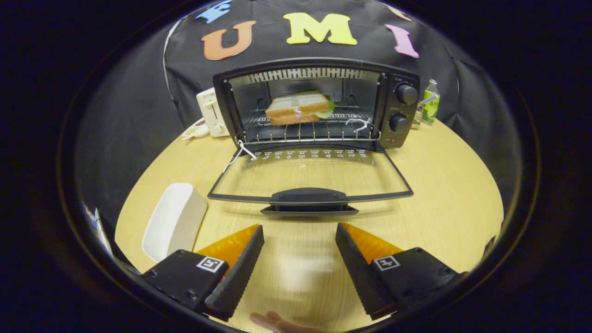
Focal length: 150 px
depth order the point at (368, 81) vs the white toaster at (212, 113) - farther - The white toaster at (212, 113)
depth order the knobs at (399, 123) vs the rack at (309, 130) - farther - The rack
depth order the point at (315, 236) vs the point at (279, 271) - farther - The point at (315, 236)
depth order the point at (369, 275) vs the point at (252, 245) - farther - The point at (252, 245)
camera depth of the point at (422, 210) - 16 cm
